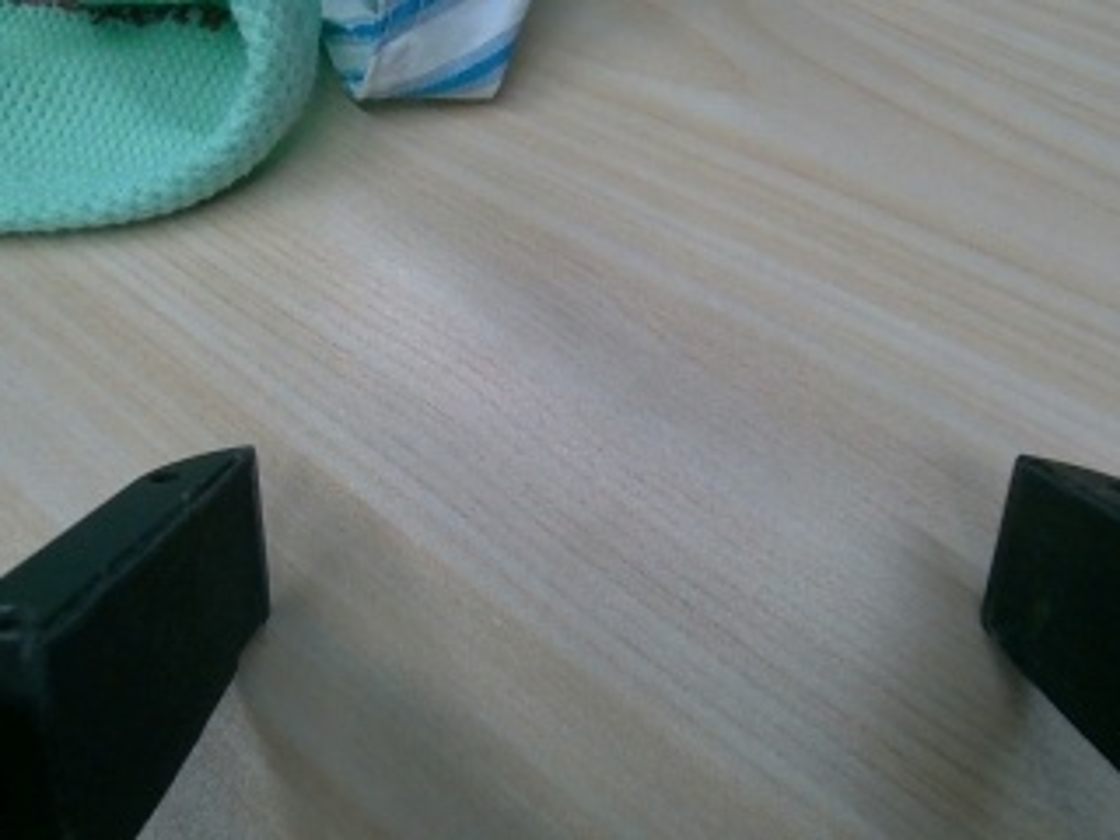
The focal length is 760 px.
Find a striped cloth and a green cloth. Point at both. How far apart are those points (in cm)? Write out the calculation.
Striped cloth: at (411, 47), depth ≈ 13.3 cm
Green cloth: at (12, 117), depth ≈ 13.4 cm
Gap in the image plane ≈ 7.2 cm
Depth gap = 13.4 - 13.3 = 0.1 cm
Distance = √(gap in the image plane² + depth gap²) = √(7.2² + 0.1²) = 7.2 cm
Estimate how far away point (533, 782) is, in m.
0.089
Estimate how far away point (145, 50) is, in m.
0.140
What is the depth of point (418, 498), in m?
0.105
